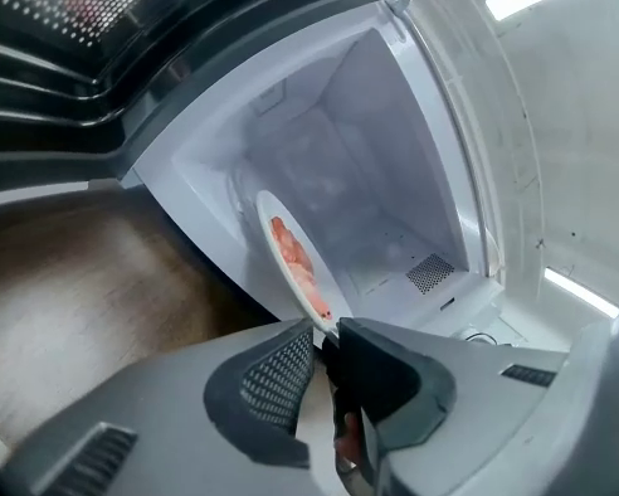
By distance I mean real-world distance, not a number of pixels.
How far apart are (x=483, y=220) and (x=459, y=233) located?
34 mm

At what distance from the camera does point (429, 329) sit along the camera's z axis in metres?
0.221

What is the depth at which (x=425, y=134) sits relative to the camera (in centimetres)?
12.2

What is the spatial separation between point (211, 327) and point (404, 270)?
10.03 inches

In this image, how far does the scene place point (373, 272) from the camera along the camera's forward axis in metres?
0.304

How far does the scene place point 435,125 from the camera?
11.3 centimetres

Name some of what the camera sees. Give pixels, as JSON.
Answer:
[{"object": "plate", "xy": [289, 252]}]

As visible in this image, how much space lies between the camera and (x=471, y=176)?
13.5 cm

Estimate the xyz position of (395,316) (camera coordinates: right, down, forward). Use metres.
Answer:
(0.109, 0.091, 0.228)

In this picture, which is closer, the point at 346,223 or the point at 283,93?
the point at 283,93

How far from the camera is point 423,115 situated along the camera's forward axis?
109 millimetres

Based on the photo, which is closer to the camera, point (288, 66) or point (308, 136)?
point (288, 66)

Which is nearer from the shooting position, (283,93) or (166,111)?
(166,111)

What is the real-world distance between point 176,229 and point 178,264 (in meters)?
0.035

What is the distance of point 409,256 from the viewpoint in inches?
10.91

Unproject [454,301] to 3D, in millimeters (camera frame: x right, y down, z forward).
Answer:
(196, 80, 218)

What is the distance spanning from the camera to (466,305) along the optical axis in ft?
0.676
